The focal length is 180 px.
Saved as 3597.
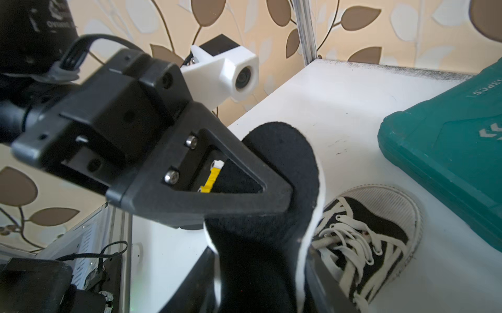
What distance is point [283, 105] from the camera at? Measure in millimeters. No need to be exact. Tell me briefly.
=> 494 millimetres or so.
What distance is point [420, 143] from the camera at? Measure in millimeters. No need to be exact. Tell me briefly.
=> 224 millimetres or so.
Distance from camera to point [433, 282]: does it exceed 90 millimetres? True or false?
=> true
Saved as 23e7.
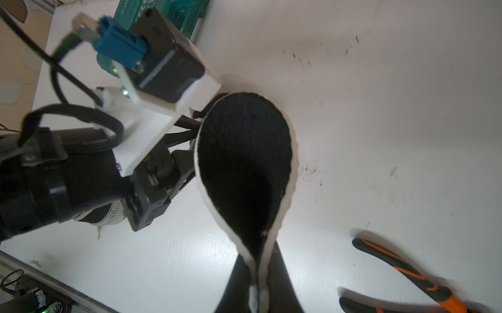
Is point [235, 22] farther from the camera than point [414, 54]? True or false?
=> true
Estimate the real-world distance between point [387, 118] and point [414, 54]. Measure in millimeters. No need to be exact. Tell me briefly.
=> Estimated: 96 millimetres.
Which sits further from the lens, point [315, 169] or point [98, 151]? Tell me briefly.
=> Probably point [315, 169].
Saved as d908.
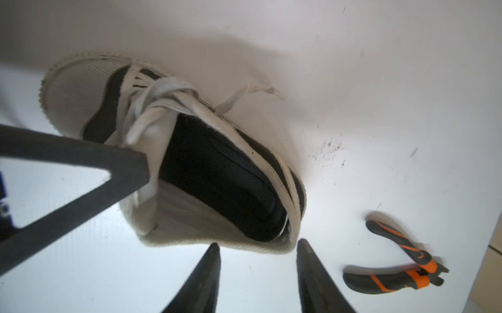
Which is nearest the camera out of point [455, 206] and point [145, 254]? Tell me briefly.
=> Point [145, 254], I think.
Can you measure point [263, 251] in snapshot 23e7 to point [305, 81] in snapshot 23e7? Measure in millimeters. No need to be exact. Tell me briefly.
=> 287 millimetres or so.
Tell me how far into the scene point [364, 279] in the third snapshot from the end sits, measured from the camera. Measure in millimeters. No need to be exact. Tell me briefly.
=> Around 157 millimetres.
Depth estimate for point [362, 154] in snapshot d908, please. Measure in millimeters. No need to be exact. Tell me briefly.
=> About 220 millimetres.
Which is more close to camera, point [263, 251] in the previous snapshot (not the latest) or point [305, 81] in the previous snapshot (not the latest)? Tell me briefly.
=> Closer: point [263, 251] in the previous snapshot (not the latest)
